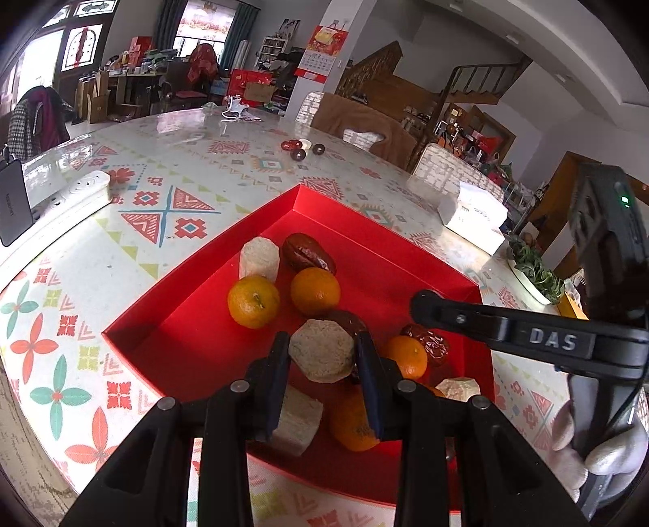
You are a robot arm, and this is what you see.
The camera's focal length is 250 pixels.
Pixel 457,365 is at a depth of 0.20 m.
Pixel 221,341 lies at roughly 0.14 m from the camera.
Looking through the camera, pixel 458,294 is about 0.26 m away.
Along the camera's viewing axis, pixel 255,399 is 0.07 m out.
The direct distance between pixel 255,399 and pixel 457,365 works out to 0.20 m.
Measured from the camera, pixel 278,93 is 2.20 m away.
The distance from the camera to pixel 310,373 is 0.11 m.
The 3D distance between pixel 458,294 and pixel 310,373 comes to 0.22 m.
